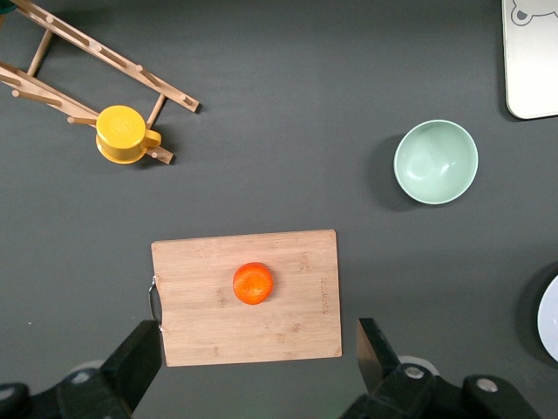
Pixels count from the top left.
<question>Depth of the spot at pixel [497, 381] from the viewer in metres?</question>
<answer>Around 0.097 m.</answer>
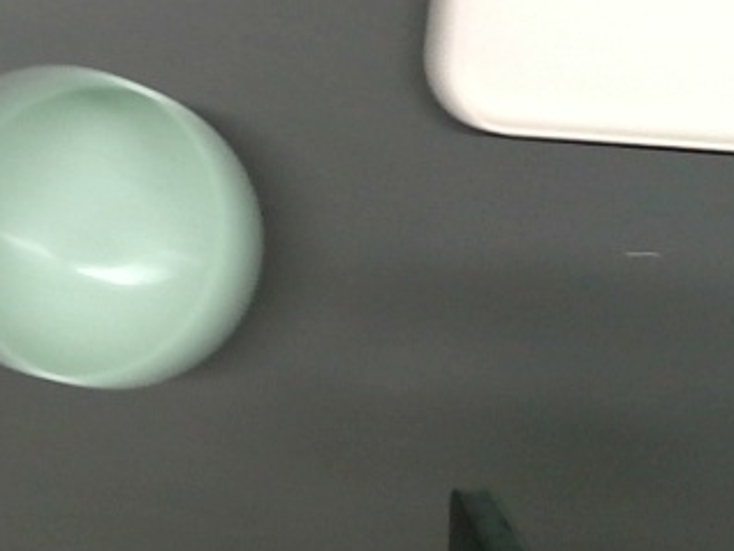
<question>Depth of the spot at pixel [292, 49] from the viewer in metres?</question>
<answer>Around 0.414 m.</answer>
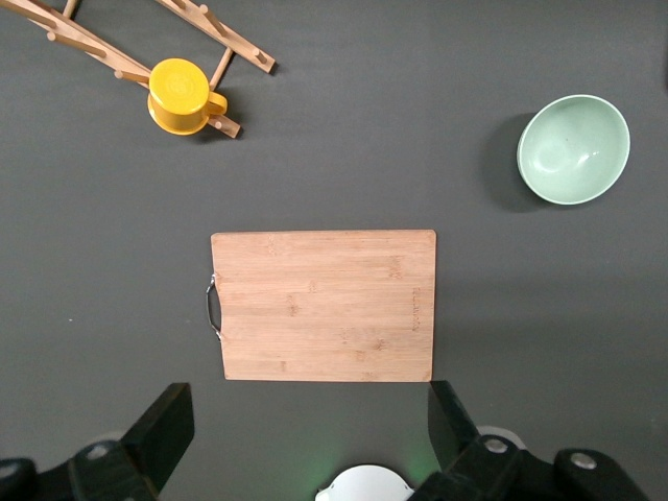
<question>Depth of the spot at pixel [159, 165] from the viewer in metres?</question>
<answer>Around 0.600 m.</answer>
